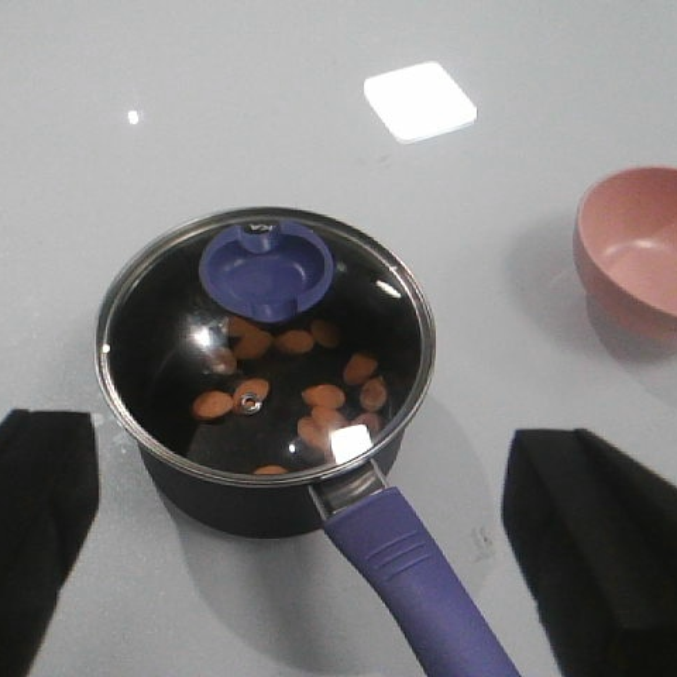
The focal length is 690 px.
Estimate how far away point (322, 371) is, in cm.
43.1
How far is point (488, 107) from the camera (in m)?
0.60
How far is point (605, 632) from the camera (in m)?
0.08
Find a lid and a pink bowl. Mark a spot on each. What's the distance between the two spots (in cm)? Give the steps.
Lid: pixel (327, 337), depth: about 44.2 cm
Pink bowl: pixel (663, 236), depth: about 48.5 cm
Offset across the image: about 24.5 cm
Depth offset = 48.5 - 44.2 = 4.3 cm
Total distance = sqrt(offset across the image^2 + depth offset^2) = sqrt(24.5^2 + 4.3^2) = 24.9 cm
